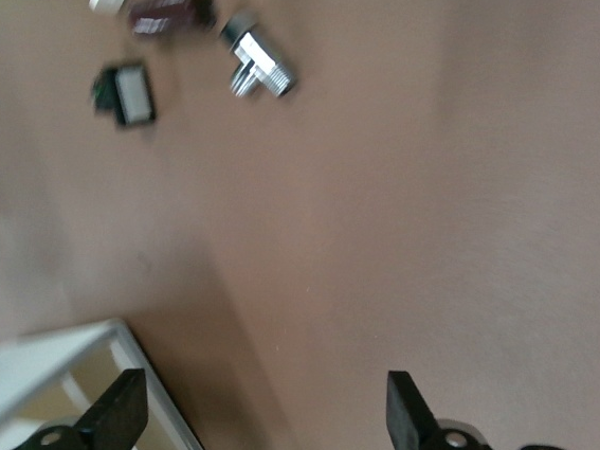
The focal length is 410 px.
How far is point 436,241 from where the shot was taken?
287mm

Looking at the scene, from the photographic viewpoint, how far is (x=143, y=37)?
0.309 meters

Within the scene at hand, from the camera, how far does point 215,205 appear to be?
366 mm

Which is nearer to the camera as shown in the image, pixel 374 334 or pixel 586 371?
pixel 586 371

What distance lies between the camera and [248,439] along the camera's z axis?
488 millimetres

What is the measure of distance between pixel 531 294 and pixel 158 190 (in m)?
0.324

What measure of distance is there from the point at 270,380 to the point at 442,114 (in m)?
0.310

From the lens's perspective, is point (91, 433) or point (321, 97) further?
point (321, 97)

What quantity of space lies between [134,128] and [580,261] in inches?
14.27

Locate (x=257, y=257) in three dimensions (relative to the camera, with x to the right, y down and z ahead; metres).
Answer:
(-0.038, 0.030, 0.367)

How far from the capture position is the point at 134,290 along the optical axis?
1.554ft

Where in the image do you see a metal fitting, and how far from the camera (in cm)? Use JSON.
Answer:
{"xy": [259, 65], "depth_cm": 27.7}

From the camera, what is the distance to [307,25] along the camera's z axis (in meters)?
0.271

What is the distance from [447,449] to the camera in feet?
0.330

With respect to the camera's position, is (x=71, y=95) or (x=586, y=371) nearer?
(x=586, y=371)

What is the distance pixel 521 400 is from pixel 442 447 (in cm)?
25.2

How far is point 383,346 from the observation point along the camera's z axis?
342mm

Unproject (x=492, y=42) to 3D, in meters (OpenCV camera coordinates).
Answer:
(0.106, -0.100, 0.229)
